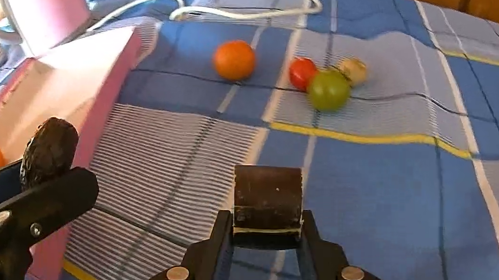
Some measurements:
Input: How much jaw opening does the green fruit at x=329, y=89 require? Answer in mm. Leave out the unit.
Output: 33
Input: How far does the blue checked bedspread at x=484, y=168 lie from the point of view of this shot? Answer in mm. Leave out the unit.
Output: 169
